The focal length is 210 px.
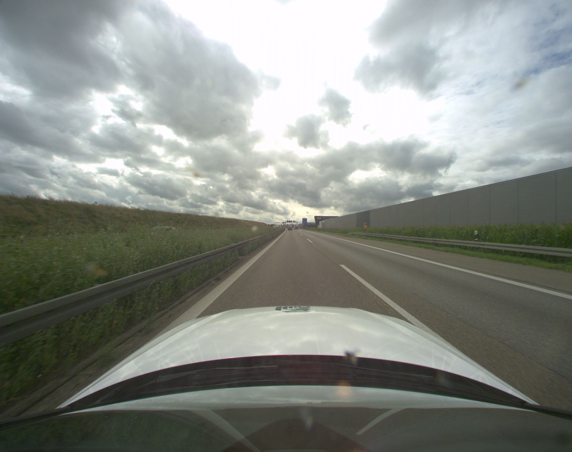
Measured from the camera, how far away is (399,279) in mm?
5994

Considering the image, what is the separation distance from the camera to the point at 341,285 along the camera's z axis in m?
5.45

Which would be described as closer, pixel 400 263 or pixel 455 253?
pixel 400 263

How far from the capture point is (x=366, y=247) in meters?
15.1

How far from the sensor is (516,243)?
12.2 meters

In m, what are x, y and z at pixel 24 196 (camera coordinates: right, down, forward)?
(-28.18, -3.00, 22.72)

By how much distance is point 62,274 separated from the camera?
2551 mm

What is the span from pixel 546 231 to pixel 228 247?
16.7 metres

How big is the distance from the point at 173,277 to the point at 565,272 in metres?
12.4

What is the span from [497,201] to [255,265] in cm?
7794

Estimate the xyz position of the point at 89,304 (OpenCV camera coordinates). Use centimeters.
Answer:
(-263, 103, 281)

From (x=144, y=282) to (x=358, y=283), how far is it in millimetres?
4805

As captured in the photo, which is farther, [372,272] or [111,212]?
[111,212]

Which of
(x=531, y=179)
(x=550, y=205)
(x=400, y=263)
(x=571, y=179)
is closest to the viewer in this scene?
(x=400, y=263)

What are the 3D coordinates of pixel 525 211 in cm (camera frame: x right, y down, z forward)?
(5732, -316, 5203)

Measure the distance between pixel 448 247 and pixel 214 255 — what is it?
15.7 meters

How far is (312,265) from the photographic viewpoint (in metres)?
8.35

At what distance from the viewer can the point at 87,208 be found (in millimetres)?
28682

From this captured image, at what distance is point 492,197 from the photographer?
60.8 meters

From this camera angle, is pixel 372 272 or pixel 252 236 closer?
pixel 372 272

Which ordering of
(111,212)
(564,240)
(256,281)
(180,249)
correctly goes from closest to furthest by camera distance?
(180,249), (256,281), (564,240), (111,212)

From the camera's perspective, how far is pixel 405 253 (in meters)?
11.4

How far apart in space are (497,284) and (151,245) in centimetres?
851
